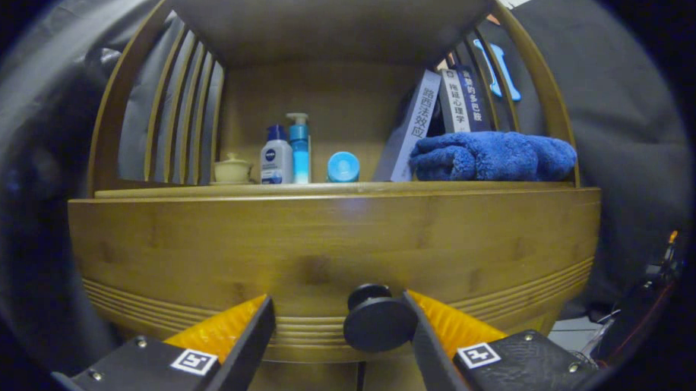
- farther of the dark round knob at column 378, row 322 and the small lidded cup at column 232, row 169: The small lidded cup.
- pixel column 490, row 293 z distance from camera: 16.1 cm.
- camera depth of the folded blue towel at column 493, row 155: 19.3 cm.
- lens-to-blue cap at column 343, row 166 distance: 23.2 cm.
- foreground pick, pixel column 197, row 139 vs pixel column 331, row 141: Pixel column 197, row 139.
